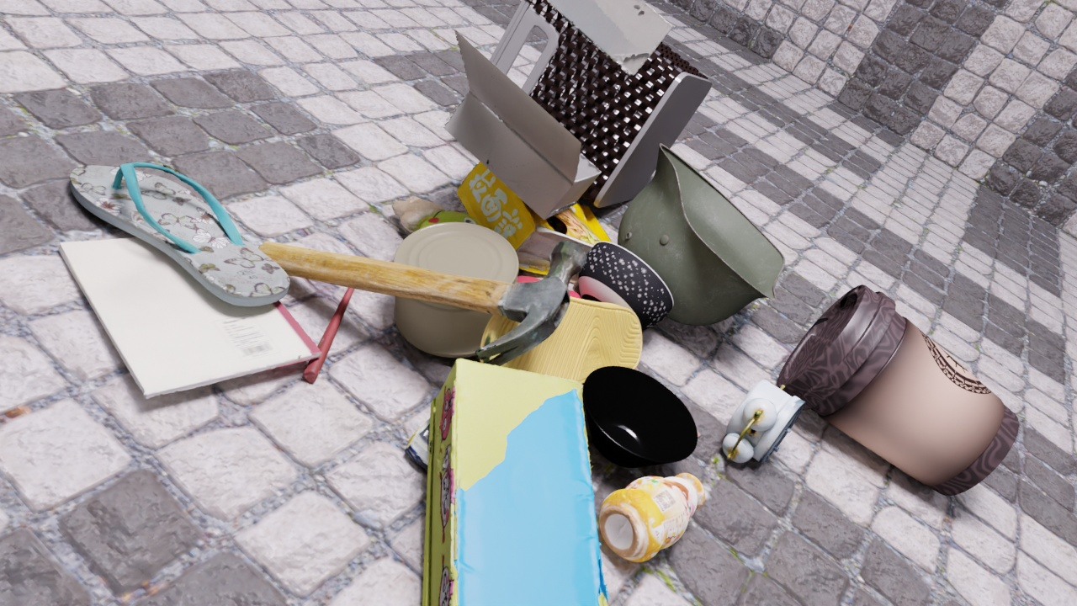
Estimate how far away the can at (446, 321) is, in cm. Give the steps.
Edges: (456, 222), (456, 358)
True size ≈ 13.8 cm
Size in pixels = 358 - 222 = 136 px
Focal length ≈ 770 px
Distance = focal length × true size / size in pixels = 770 × 13.8 / 136 = 78.1 cm
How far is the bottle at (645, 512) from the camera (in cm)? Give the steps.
Edges: (602, 503), (702, 503)
True size ≈ 8.9 cm
Size in pixels = 702 - 602 = 100 px
Distance = focal length × true size / size in pixels = 770 × 8.9 / 100 = 68.5 cm
